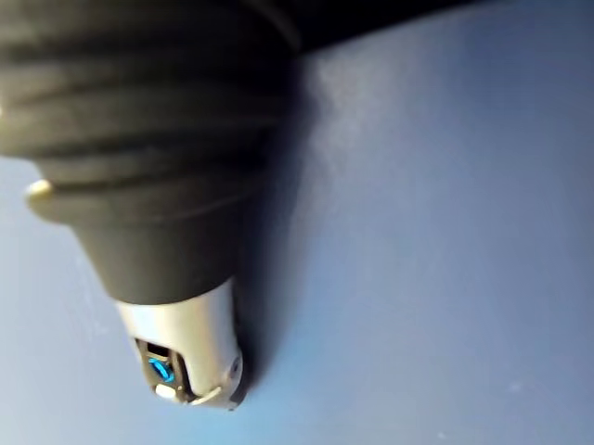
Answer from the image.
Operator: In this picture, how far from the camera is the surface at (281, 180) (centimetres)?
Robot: Approximately 10.9 cm.
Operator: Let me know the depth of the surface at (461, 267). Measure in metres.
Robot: Approximately 0.098 m.
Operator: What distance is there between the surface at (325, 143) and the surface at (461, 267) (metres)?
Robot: Approximately 0.065 m.
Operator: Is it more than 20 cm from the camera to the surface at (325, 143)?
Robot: Nope.
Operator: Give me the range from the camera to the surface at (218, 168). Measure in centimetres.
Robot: Approximately 6.2 cm.
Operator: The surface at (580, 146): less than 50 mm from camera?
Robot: Nope.
